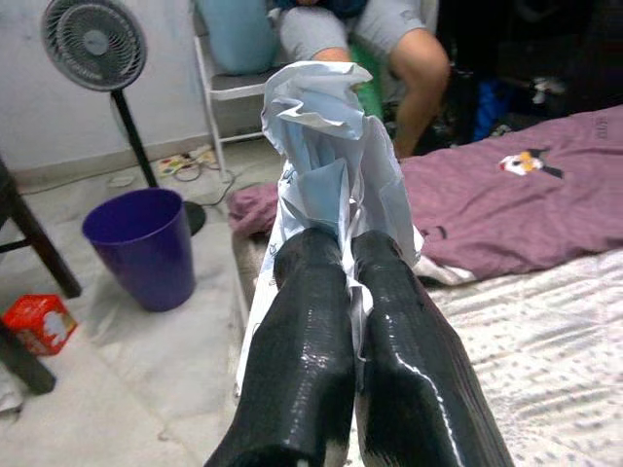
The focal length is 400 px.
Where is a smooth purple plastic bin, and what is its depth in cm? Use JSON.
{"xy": [132, 252], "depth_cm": 95.0}
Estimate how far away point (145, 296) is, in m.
1.07
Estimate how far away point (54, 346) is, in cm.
103.3
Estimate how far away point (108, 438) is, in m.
0.86
